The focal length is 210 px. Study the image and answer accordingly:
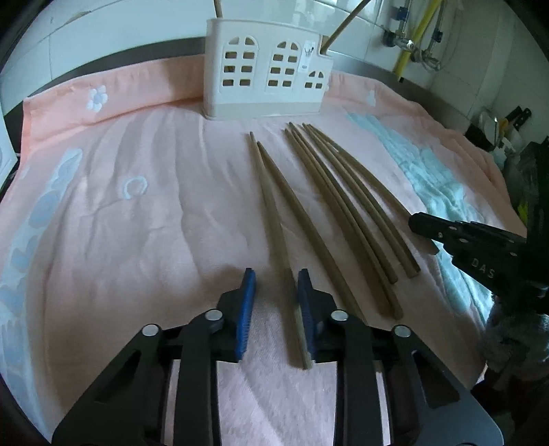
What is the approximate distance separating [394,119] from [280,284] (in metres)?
0.492

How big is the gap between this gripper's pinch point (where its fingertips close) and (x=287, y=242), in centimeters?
2.9

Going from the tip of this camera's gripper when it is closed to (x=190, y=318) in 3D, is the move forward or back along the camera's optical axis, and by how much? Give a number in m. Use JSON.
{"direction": "back", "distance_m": 0.025}

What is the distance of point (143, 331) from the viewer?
0.061 meters

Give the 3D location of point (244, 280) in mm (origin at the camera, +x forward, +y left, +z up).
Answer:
(108, 17, -31)

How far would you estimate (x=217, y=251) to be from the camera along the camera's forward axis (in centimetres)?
13.6

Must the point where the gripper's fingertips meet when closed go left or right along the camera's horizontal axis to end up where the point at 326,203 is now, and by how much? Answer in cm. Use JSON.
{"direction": "right", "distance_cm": 4.5}

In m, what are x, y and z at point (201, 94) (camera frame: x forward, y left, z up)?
(0.288, 0.125, 0.210)

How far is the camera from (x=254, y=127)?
254 mm

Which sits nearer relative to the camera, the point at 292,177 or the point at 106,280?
the point at 106,280

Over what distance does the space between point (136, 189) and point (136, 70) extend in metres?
0.237

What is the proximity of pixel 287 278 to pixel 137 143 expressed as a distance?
22.8 cm

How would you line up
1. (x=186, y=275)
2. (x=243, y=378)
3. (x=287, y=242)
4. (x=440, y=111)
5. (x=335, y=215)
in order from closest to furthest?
(x=243, y=378) < (x=186, y=275) < (x=287, y=242) < (x=335, y=215) < (x=440, y=111)

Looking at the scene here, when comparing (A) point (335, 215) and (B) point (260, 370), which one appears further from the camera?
(A) point (335, 215)

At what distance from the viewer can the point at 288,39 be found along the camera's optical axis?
0.197 metres

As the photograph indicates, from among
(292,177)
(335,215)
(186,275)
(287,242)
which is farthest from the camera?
(292,177)

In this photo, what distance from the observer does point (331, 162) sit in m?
0.228

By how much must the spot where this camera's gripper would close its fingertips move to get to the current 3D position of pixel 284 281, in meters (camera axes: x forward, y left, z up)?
(0.000, -0.005, -0.003)

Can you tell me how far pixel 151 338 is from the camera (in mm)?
58

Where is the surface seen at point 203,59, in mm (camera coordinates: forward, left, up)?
(246, 116, 257)

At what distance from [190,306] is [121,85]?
0.350 metres

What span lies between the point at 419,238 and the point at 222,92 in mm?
288

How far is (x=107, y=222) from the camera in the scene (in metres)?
0.130

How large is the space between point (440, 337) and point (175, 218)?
0.763 feet

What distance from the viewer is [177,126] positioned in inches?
9.14

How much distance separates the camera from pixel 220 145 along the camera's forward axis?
21.6cm

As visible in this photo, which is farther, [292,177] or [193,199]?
[292,177]
